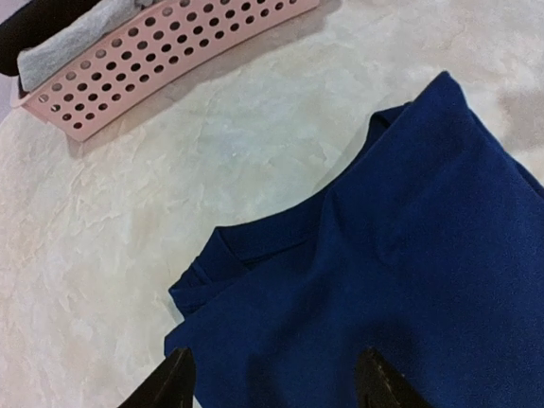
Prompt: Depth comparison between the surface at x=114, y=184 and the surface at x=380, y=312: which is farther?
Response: surface at x=114, y=184

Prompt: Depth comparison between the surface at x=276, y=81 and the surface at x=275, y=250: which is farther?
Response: surface at x=276, y=81

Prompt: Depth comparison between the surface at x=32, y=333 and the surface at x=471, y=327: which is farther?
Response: surface at x=32, y=333

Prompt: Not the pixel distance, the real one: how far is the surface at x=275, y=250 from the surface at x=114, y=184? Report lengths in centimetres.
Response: 14.8

